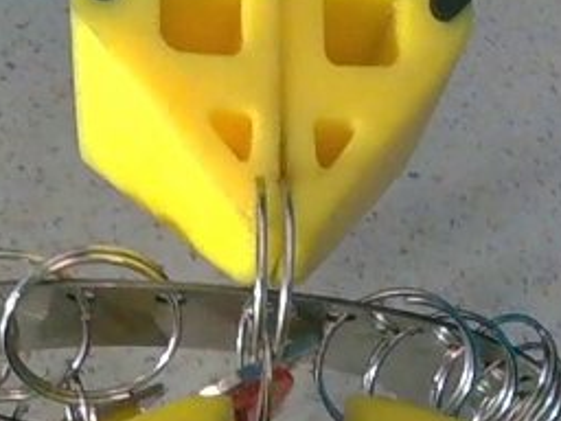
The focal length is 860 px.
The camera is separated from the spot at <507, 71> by 431 mm.
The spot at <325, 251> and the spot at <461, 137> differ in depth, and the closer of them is the spot at <325, 251>.
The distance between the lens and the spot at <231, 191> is 99 mm.
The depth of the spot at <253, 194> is 99 mm.
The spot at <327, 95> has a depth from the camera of 102 mm.
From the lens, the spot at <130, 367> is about 306 mm away.
